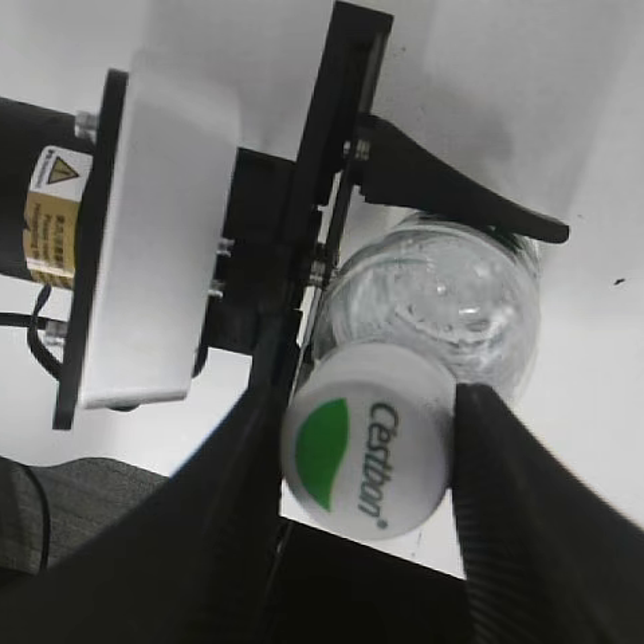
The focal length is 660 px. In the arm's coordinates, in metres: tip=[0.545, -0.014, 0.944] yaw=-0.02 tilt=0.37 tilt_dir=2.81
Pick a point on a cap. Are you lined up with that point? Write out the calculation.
Cap: pixel (369, 438)
Where the gripper would land: (370, 435)
Error right in the image: about 0.004 m
Error up in the image: about 0.008 m
Image right, in the arm's axes = (cos(yaw), sin(yaw)) = (cos(-0.02), sin(-0.02)) = (1.000, -0.020)
Image up, in the arm's axes = (-sin(yaw), cos(yaw)) = (0.020, 1.000)
Move = error right * image right + error up * image up = 0.004 * (1.000, -0.020) + 0.008 * (0.020, 1.000) = (0.004, 0.008) m
Goal = tip + move = (0.545, -0.014) + (0.004, 0.008) = (0.549, -0.006) m
Distance to move = sqrt(0.004^2 + 0.008^2) = 0.009 m
Lined up (within 0.02 m)? 0.009 < 0.02, so yes
